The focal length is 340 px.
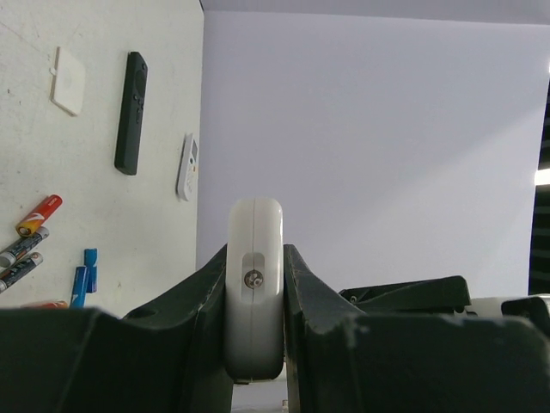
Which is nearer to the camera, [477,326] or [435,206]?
[477,326]

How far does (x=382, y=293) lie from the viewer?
0.934ft

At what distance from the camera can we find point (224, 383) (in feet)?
0.319

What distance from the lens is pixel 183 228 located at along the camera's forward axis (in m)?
0.706

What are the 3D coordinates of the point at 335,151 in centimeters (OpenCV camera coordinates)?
(15.9, -15.1, 86.2)

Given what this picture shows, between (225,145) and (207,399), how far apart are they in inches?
31.75

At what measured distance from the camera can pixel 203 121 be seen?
2.780ft

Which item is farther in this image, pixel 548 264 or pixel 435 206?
pixel 548 264

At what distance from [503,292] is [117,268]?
0.930 metres

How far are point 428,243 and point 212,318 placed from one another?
0.893 metres

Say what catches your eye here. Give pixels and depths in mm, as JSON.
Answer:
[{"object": "black remote", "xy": [131, 111], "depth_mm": 399}]

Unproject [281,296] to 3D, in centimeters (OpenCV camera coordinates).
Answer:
(0.2, 2.4, 9.4)

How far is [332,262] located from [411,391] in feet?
2.772

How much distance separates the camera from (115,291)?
397 mm

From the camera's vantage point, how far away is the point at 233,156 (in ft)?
2.786

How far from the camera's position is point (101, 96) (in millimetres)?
351

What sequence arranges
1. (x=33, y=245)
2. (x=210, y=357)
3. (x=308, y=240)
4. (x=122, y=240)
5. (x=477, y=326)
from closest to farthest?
(x=477, y=326), (x=210, y=357), (x=33, y=245), (x=122, y=240), (x=308, y=240)

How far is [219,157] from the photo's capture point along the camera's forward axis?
0.848 m
